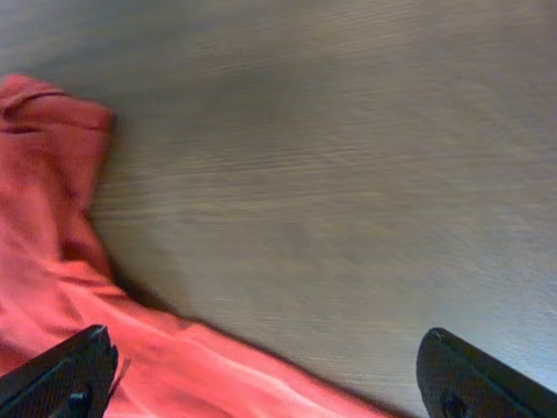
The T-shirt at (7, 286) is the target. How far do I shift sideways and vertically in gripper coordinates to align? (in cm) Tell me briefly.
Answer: The gripper should go 20.1 cm left and 10.4 cm down.
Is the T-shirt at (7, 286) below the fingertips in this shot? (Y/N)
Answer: N.
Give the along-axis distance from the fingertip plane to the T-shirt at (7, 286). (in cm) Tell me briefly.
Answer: 16.4 cm forward.
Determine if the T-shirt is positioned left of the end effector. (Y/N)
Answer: Y
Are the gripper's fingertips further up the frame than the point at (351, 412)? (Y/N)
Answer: Y.
